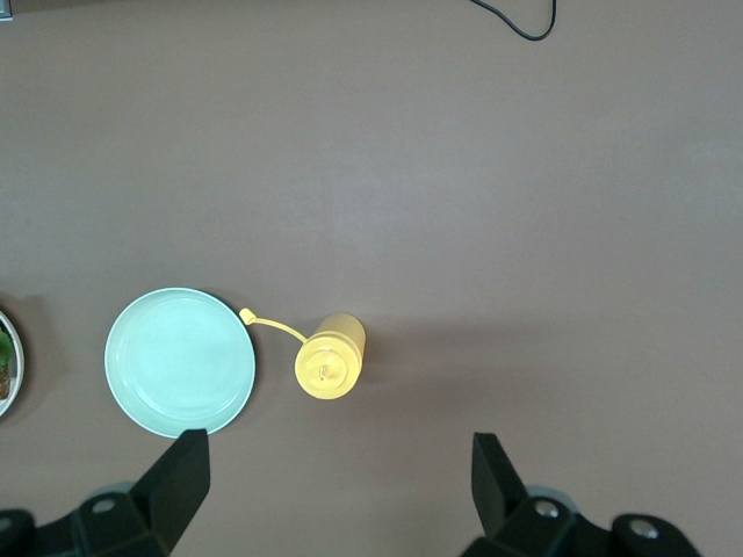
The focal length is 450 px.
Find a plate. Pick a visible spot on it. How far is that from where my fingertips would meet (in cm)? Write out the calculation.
Where the fingertips would meet: pixel (344, 444), depth ≈ 16.4 cm
Plate: pixel (179, 348), depth ≈ 59.4 cm
Ahead = object depth − fingertip depth = 59.4 − 16.4 = 43.0 cm
Right of the fingertips ≈ -24.8 cm
Down from the fingertips ≈ 3.1 cm
Distance = √(ahead² + right² + down²) = √(43.0² + (-24.8)² + 3.1²) = 49.7 cm
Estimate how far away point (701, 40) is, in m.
0.551
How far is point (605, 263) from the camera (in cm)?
57.2
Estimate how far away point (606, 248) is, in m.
0.571
